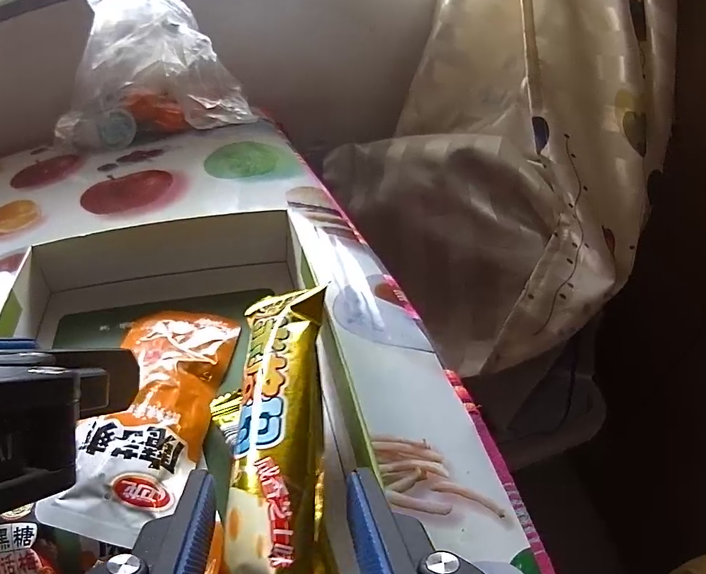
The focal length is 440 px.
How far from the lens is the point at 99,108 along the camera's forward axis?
39.6 centimetres

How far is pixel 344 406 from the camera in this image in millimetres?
147

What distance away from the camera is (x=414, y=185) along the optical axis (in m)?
0.539

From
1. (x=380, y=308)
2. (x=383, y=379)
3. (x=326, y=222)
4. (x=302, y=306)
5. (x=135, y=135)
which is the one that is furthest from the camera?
(x=135, y=135)

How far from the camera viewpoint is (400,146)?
1.863 ft

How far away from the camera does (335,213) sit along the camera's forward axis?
0.313 meters

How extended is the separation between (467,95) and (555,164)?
7.97 inches

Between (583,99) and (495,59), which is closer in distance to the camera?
(583,99)

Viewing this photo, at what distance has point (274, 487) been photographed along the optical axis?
97mm

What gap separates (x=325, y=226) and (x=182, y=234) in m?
0.103

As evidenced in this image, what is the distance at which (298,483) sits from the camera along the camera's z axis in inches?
3.95

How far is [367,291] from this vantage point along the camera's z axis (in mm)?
241

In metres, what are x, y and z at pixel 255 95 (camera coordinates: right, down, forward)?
(-0.125, -0.277, 0.567)

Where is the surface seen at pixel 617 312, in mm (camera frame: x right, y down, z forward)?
(435, 19, 620)

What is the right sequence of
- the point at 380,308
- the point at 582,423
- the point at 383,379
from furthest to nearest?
the point at 582,423 > the point at 380,308 > the point at 383,379

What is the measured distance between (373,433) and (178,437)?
0.252 ft

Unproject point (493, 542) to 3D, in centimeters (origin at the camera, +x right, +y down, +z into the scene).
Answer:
(5.7, 9.0, 13.6)

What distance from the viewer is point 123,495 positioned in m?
0.116

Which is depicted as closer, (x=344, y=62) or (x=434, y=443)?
(x=434, y=443)

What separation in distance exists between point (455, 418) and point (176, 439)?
0.381 feet

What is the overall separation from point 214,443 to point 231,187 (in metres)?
0.232

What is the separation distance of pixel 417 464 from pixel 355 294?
104mm

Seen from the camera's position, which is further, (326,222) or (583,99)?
(583,99)
